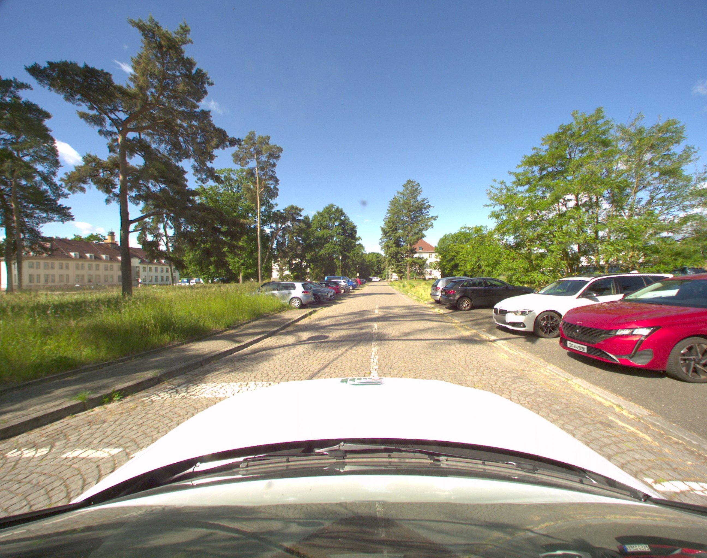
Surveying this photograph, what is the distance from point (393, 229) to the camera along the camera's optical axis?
253 feet

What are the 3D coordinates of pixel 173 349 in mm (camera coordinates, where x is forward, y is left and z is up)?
(5972, 4185, -1614)

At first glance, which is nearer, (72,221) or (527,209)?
(527,209)

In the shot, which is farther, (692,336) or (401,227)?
(401,227)

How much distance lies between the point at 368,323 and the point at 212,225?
1015cm

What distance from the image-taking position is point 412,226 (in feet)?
254

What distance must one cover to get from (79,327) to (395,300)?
51.0ft

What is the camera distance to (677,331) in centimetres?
364

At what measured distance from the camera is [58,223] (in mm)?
38740

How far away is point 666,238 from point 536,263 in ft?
19.2

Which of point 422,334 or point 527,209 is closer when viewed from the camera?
point 422,334

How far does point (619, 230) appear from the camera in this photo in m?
13.4

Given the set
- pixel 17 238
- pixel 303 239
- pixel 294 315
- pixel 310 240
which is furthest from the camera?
pixel 310 240

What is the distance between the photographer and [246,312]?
31.8ft

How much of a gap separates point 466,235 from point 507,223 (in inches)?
117

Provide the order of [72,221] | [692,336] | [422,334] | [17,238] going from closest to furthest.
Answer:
[692,336]
[422,334]
[17,238]
[72,221]

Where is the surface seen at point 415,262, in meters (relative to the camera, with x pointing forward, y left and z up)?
(73.33, -15.84, 4.01)

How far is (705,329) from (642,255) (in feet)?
56.1

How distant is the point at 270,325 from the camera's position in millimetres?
8915

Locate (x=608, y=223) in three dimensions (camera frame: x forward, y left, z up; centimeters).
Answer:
(1273, -1205, 258)

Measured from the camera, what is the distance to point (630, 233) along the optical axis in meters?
12.9

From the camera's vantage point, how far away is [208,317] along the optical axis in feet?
26.2

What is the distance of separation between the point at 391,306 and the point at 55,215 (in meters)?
53.5
